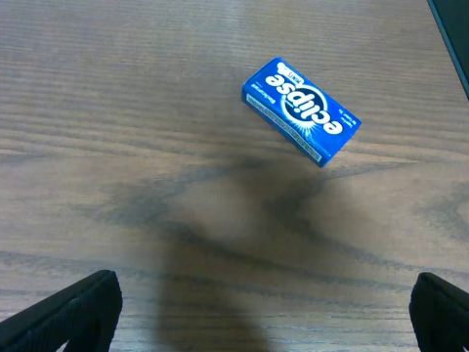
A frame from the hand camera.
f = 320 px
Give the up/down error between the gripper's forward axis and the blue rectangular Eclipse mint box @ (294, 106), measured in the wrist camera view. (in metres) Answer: 0.022 m up
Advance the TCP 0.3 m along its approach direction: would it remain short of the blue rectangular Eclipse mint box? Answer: no
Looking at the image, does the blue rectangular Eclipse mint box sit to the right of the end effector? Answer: yes
